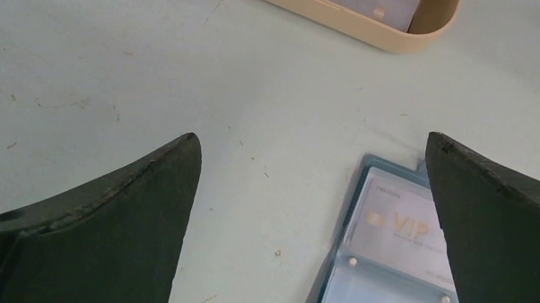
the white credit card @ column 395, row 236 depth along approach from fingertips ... 0.015 meters
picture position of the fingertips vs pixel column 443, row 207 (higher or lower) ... higher
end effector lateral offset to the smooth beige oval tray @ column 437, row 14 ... right 0.106 meters
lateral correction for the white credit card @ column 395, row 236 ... right
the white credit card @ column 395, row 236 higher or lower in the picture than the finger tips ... lower
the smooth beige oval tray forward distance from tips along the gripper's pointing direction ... 0.182 meters
